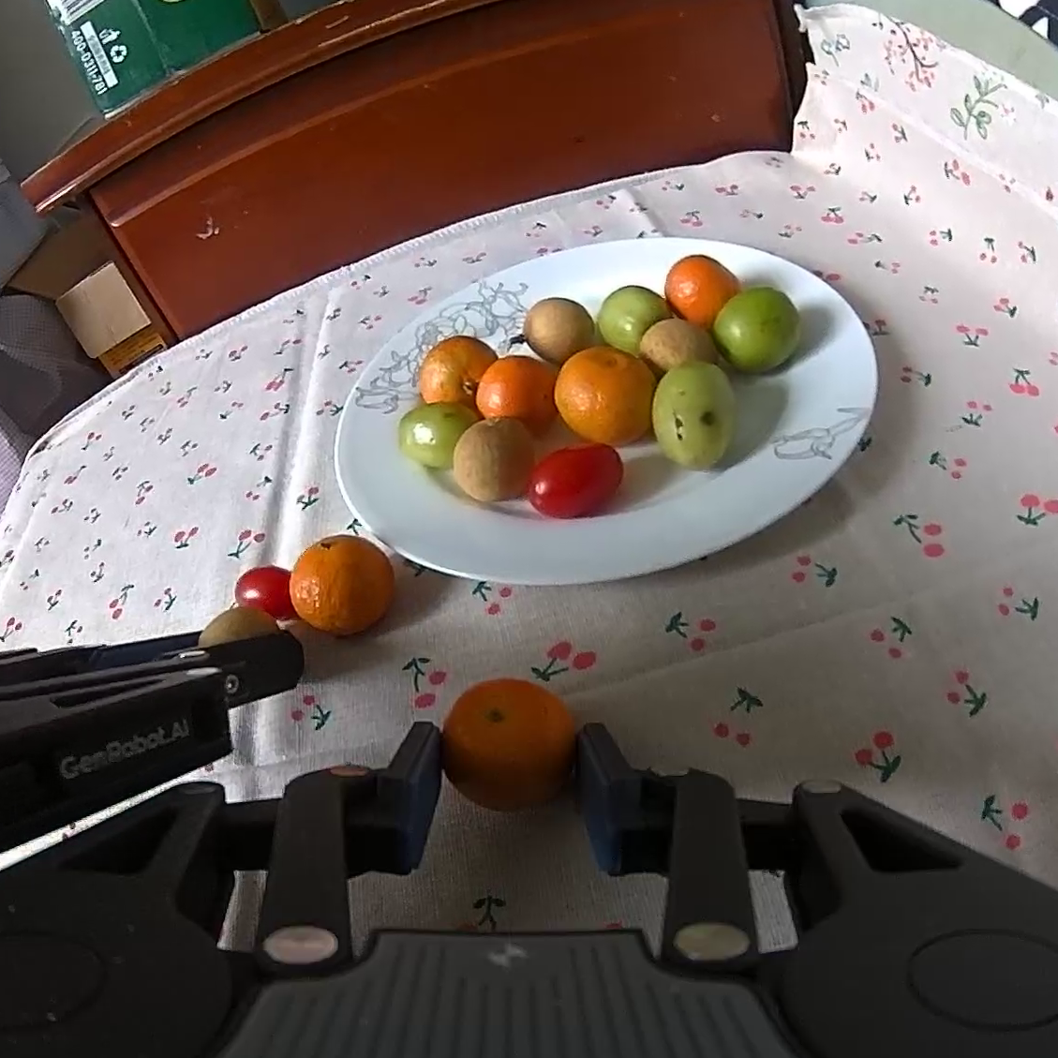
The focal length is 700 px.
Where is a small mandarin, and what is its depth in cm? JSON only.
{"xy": [509, 743], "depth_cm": 13.5}
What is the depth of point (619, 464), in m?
0.212
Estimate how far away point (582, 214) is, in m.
0.368
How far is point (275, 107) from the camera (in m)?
0.316
